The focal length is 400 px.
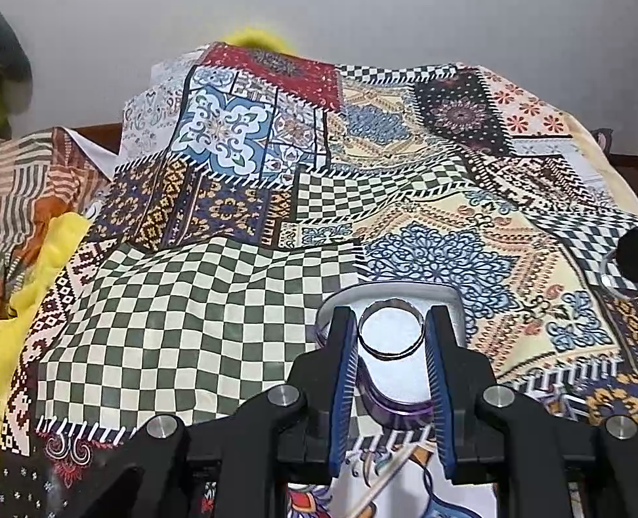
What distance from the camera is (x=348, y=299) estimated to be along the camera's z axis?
0.27 metres

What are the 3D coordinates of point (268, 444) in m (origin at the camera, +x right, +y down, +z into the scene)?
(-0.011, 0.035, 0.071)

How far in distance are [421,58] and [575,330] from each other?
4.369ft

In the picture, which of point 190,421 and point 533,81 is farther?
point 533,81

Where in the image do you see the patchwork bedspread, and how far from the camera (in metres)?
(425,188), 0.414 metres

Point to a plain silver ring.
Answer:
(392, 332)

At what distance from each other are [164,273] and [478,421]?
0.932 feet

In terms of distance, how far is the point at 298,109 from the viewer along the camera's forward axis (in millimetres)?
567

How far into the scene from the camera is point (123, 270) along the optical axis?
328 mm

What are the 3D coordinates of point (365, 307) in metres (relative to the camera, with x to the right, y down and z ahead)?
(0.031, 0.033, 0.273)

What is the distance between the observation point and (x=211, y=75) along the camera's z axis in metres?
0.51

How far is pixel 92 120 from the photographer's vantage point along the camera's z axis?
4.290 feet

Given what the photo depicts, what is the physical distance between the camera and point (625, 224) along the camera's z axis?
0.35 m

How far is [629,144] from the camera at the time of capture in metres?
1.64

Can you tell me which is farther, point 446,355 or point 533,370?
point 533,370

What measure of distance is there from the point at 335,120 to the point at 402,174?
16.9 centimetres

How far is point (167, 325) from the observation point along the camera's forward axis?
0.27 m

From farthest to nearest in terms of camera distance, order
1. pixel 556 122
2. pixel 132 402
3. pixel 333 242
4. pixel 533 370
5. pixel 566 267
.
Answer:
pixel 556 122 > pixel 333 242 > pixel 566 267 > pixel 132 402 > pixel 533 370

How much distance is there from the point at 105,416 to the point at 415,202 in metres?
0.34
